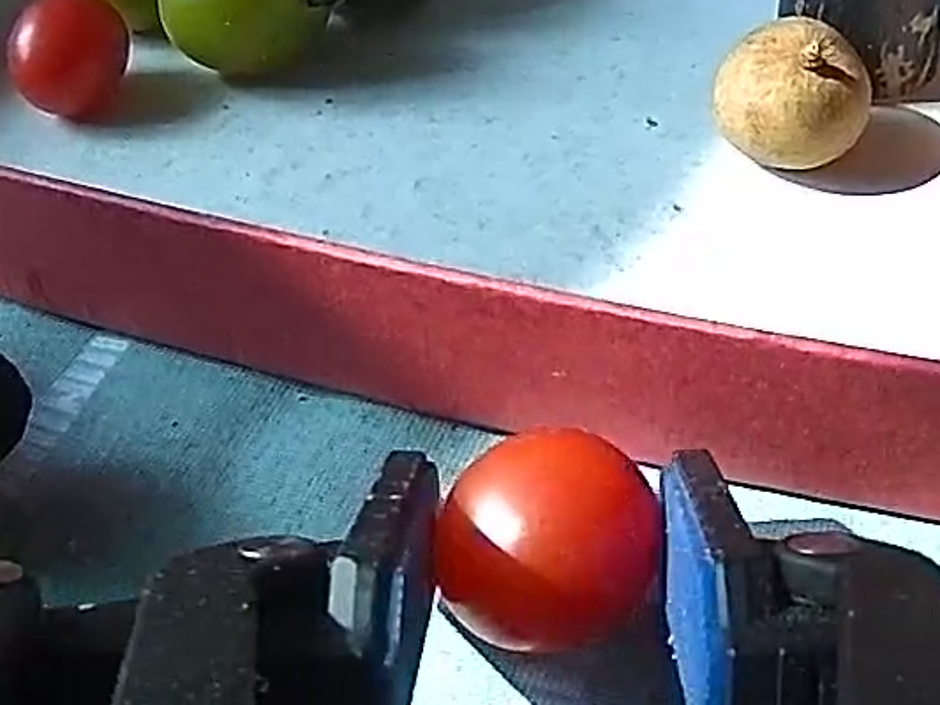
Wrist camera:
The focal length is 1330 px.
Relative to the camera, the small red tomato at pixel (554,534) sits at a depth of 12.9cm.
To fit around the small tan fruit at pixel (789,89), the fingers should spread 2.7cm.
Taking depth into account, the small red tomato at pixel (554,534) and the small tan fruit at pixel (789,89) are 11.8cm apart.
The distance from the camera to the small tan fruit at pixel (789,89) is 22.7cm.
